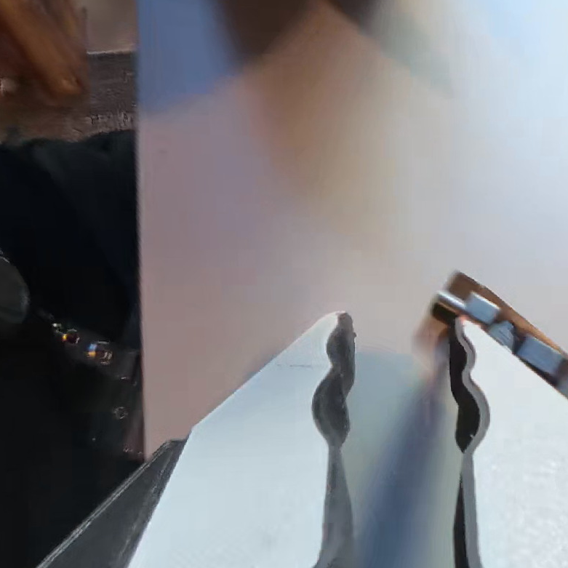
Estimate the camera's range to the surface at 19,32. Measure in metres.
1.040 metres.
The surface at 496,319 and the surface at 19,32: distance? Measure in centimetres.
104.7 centimetres.
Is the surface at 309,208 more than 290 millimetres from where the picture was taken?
No.
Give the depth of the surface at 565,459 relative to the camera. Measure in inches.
3.2 inches.
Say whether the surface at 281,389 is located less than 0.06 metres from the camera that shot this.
No.
